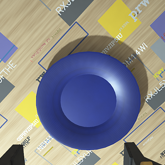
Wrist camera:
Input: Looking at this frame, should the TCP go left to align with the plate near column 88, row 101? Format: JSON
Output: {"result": false}
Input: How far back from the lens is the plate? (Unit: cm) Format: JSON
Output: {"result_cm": 23.6}
